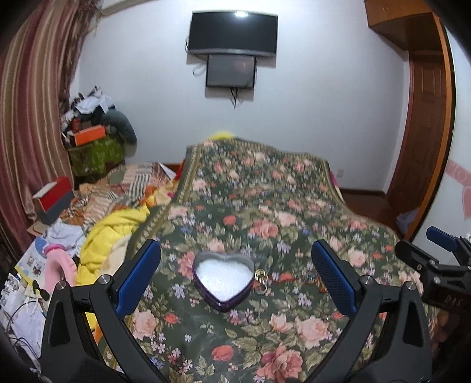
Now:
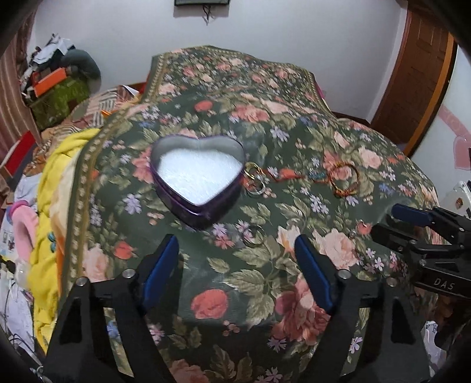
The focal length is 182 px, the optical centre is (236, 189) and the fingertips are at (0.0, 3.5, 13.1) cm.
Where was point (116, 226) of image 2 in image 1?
[166, 303]
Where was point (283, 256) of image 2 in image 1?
[271, 332]
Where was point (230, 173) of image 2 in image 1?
[245, 280]
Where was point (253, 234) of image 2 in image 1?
[254, 318]
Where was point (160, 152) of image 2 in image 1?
[199, 261]
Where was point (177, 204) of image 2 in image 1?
[208, 296]
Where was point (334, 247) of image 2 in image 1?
[310, 328]
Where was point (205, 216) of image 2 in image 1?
[226, 306]
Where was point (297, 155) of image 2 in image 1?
[295, 262]
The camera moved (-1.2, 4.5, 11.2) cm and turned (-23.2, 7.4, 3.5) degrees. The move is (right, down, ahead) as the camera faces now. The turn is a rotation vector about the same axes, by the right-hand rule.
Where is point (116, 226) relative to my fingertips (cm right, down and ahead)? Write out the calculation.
In image 1: (166, 303)
Lens distortion: too large to triangulate
Depth ≈ 14.7 cm
Right of the camera ≈ -11.7 cm
Down from the camera ≈ 3.6 cm
From the fingertips = (right, down, depth) − fingertips = (-11.7, 3.6, 14.7) − (0.0, 3.5, 13.1) = (-11.7, 0.1, 1.6) cm
Between the fingers? no
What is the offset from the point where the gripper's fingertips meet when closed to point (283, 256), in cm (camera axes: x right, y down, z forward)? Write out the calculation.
In image 1: (271, 332)
Lens distortion: too large to triangulate
Depth ≈ 15.1 cm
Right of the camera ≈ 4.3 cm
Down from the camera ≈ 6.0 cm
From the fingertips = (right, down, depth) − fingertips = (4.3, 6.0, 15.1) − (0.0, 3.5, 13.1) = (4.3, 2.5, 2.0) cm
Between the fingers? no
